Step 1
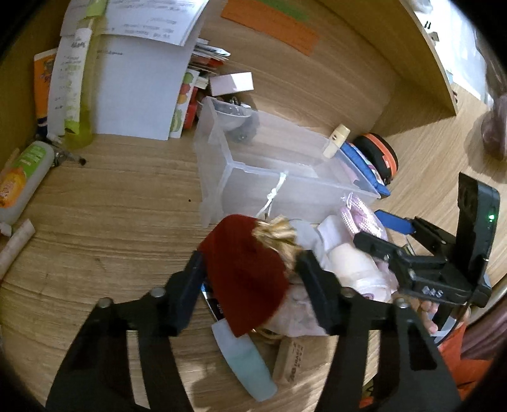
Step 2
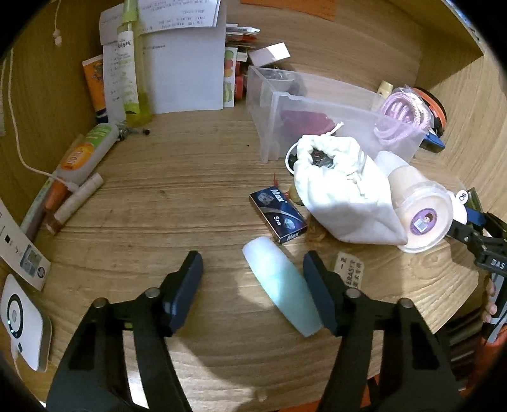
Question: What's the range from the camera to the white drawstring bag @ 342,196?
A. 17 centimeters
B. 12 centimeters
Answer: B. 12 centimeters

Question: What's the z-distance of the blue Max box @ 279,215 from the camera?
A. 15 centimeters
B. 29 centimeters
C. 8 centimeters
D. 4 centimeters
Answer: A. 15 centimeters

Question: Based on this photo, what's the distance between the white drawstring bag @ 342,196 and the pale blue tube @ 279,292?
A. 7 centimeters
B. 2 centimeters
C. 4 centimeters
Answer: A. 7 centimeters

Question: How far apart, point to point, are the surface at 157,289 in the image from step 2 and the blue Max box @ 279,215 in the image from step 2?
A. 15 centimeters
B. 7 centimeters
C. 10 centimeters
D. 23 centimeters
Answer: C. 10 centimeters

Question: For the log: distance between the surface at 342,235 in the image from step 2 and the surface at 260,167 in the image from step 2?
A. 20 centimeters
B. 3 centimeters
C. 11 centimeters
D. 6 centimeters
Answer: C. 11 centimeters

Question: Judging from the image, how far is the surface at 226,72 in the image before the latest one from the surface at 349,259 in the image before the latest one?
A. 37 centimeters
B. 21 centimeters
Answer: A. 37 centimeters

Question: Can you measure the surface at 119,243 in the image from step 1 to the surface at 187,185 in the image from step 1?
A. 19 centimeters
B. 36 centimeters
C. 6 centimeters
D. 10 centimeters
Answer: D. 10 centimeters

